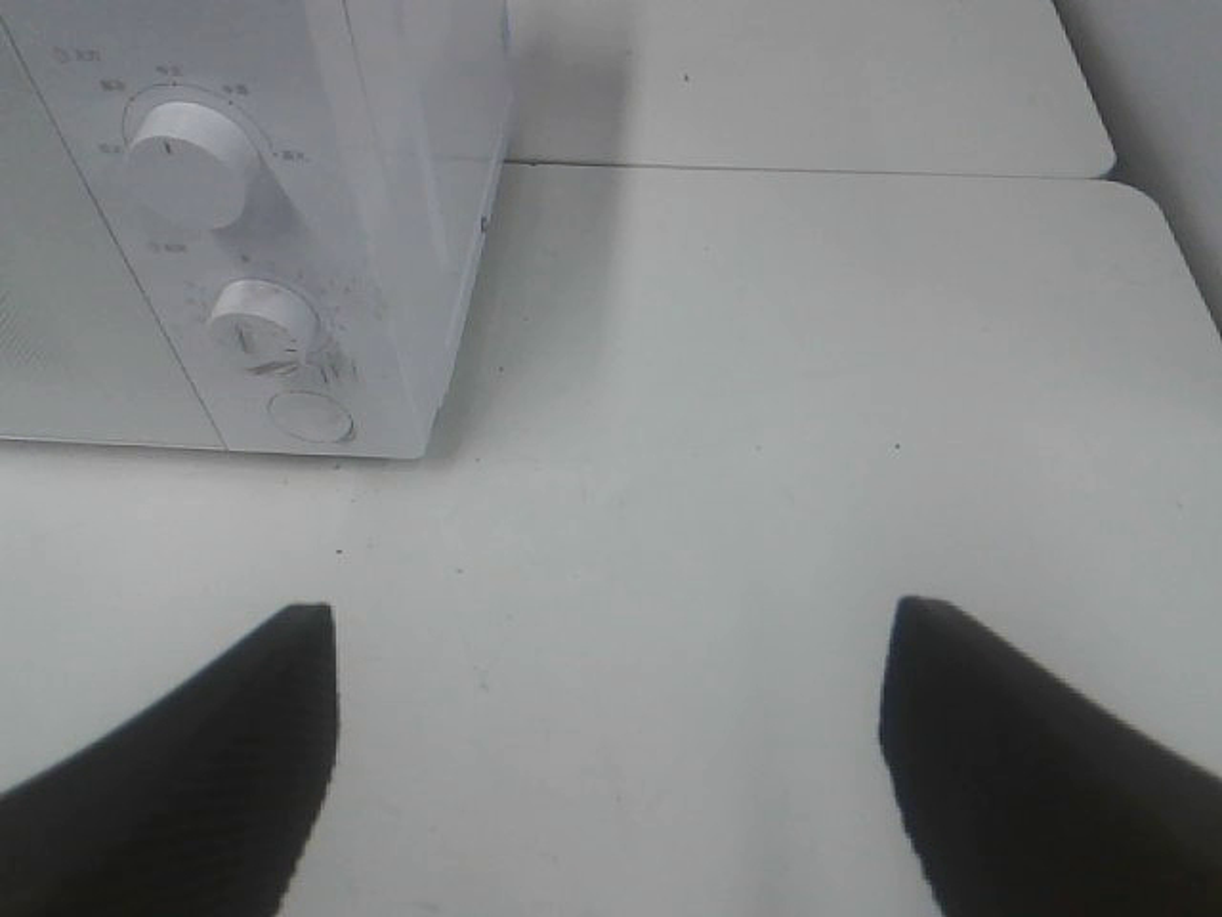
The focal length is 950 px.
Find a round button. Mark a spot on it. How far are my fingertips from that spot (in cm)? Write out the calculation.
Where the fingertips would meet: at (611, 668), depth: about 12.0 cm
Round button: at (193, 163), depth: about 29.4 cm
Ahead = object depth - fingertip depth = 29.4 - 12.0 = 17.4 cm
Right of the fingertips: about -12.7 cm
Down from the fingertips: about -11.0 cm
Straight-line distance = sqrt(ahead^2 + right^2 + down^2) = sqrt(17.4^2 + (-12.7)^2 + (-11.0)^2) = 24.2 cm
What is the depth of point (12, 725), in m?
0.38
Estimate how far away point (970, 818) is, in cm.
9.8
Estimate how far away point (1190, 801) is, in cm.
7.4
